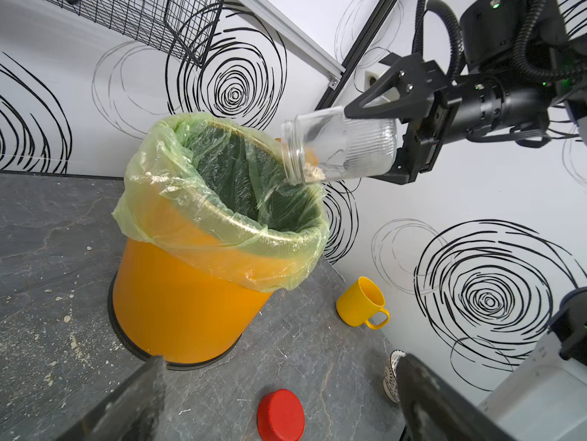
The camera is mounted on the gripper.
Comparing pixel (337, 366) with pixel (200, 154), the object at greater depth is pixel (337, 366).
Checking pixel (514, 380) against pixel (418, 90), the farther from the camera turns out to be pixel (514, 380).
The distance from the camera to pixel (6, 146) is 16 in.
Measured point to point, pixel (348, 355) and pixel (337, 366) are 2 in apart.
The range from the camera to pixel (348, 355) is 22 in.
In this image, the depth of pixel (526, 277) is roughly 22 in.
